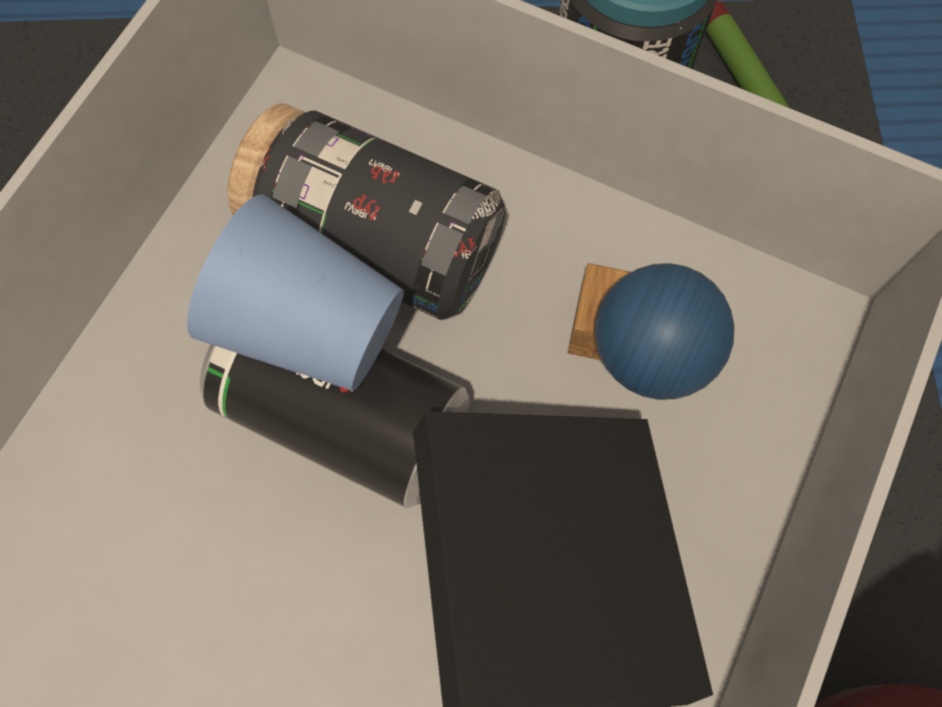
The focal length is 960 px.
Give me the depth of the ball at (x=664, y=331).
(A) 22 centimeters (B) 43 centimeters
B
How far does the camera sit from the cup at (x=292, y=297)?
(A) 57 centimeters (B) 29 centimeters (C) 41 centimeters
C
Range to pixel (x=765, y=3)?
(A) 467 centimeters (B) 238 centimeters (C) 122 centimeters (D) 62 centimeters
D
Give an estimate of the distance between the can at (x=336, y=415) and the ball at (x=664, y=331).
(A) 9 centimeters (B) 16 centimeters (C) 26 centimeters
B
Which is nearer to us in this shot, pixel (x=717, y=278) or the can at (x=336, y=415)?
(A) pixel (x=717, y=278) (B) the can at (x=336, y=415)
B
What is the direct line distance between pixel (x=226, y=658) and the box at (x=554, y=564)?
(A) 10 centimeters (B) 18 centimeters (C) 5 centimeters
B
